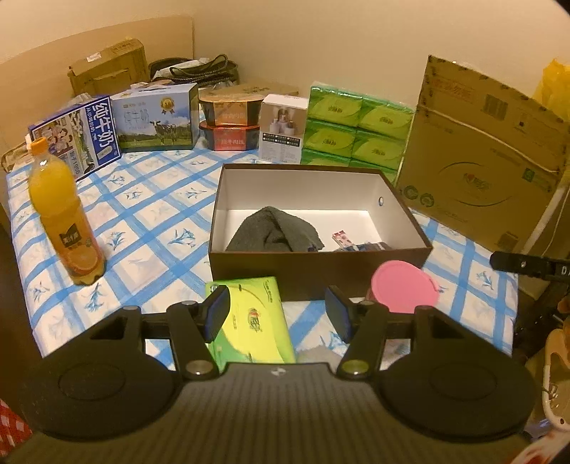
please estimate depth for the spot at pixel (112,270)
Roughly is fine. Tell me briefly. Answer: The spot at pixel (112,270) sits about 43 centimeters away.
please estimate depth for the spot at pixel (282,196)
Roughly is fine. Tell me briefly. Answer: The spot at pixel (282,196) sits about 58 centimeters away.
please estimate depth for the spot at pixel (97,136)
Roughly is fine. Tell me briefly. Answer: The spot at pixel (97,136) sits about 65 centimeters away.
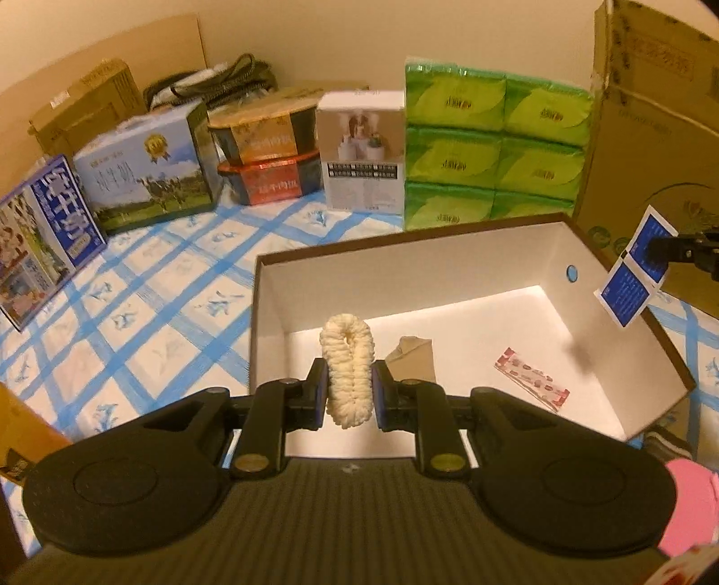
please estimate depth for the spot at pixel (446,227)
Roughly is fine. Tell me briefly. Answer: The spot at pixel (446,227) sits about 31 centimeters away.
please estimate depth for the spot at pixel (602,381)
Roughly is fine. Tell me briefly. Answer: The spot at pixel (602,381) sits about 28 centimeters away.
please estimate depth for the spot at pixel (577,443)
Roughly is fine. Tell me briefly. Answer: The spot at pixel (577,443) sits about 6 centimeters away.
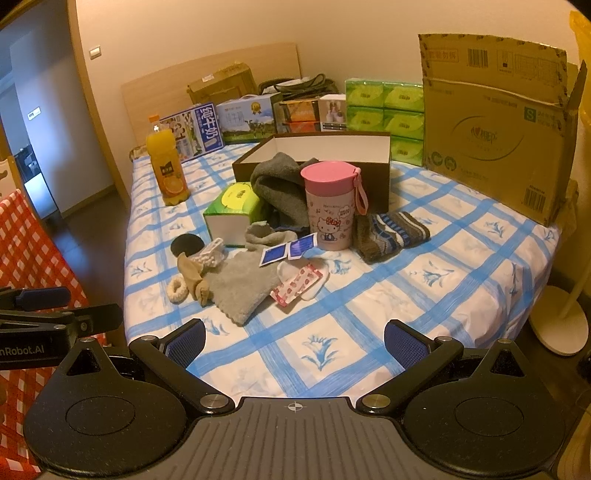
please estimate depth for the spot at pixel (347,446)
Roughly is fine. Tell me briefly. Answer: The spot at pixel (347,446) sits about 4 centimeters away.
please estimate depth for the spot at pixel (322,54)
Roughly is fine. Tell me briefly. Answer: The spot at pixel (322,54) sits about 155 centimeters away.
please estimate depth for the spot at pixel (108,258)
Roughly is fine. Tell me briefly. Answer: The spot at pixel (108,258) sits about 159 centimeters away.
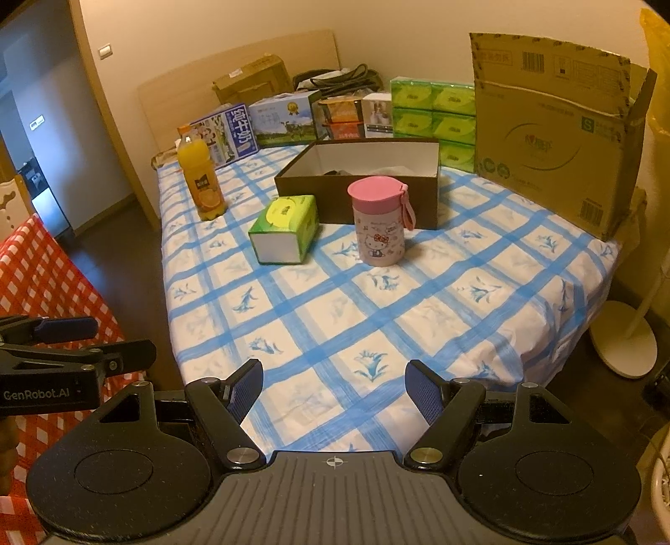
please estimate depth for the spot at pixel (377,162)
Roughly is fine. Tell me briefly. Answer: The spot at pixel (377,162) sits about 78 centimeters away.
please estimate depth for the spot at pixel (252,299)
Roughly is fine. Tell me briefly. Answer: The spot at pixel (252,299) sits about 55 centimeters away.
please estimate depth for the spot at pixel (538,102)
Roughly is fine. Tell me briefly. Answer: The spot at pixel (538,102) sits about 46 centimeters away.
